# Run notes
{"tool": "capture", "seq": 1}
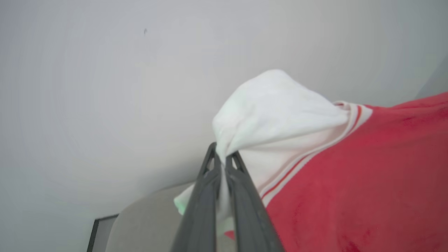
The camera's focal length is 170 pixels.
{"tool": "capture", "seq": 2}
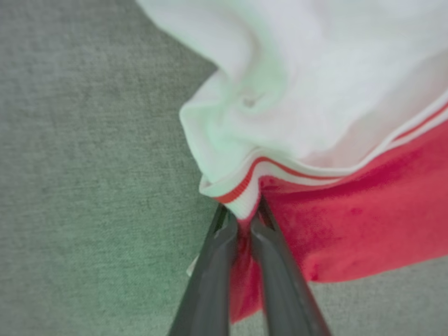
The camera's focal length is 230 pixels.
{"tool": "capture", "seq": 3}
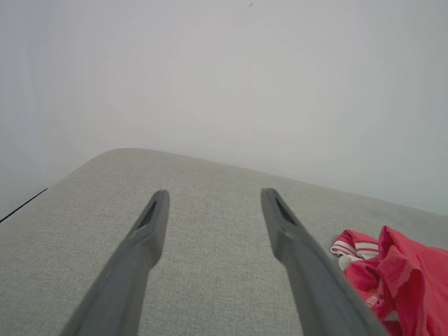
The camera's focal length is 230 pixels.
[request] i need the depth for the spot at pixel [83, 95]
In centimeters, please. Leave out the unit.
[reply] 60.6
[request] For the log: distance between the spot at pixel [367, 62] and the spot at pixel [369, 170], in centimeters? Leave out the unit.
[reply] 30.5
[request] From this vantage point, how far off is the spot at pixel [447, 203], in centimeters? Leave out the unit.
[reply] 71.7
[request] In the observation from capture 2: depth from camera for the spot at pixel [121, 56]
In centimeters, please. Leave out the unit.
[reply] 7.8
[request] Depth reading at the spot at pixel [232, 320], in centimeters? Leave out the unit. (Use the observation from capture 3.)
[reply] 21.7
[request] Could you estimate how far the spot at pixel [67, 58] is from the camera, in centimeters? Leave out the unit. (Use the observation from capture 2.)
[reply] 7.9
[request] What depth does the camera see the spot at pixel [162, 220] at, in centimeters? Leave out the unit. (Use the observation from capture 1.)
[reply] 39.6
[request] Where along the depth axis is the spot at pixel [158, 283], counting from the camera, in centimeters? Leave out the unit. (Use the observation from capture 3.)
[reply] 23.2
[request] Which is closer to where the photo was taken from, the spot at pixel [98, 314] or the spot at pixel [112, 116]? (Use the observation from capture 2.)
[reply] spot at pixel [112, 116]
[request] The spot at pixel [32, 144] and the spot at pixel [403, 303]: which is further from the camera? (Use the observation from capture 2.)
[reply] spot at pixel [403, 303]
